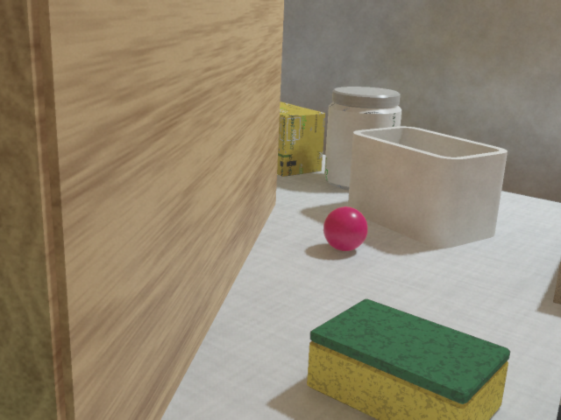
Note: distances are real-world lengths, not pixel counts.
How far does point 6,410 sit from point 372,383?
18.8cm

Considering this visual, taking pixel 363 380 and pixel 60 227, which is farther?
pixel 363 380

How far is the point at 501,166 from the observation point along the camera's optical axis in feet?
2.041

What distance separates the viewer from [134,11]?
10.26 inches

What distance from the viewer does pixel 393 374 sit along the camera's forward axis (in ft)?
1.113

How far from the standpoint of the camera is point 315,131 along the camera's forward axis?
2.757 ft

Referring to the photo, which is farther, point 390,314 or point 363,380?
point 390,314

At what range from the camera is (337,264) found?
56.1cm

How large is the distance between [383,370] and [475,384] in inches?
1.81

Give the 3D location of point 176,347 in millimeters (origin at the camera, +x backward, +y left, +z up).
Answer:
(-365, 58, -77)

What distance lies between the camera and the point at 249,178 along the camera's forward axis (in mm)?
546

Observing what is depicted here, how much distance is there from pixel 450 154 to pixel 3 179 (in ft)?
1.798

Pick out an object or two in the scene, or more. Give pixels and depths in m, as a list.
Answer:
- sponge (405, 366): 0.339 m
- ball (345, 228): 0.570 m
- bin (427, 185): 0.605 m

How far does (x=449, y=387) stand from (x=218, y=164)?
0.201 m

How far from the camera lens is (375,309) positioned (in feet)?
1.312

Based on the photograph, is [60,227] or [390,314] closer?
[60,227]

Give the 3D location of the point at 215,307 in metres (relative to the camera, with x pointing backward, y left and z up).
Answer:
(-0.456, 0.045, -0.068)

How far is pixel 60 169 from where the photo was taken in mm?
209
